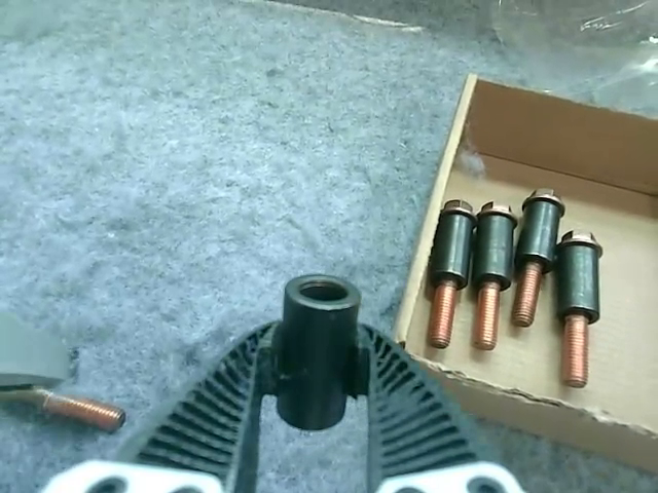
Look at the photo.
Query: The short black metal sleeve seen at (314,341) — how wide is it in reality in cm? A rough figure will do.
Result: About 2 centimeters
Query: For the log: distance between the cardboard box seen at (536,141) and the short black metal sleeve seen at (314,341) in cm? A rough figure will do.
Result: About 19 centimeters
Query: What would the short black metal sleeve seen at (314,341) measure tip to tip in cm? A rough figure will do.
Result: About 4 centimeters
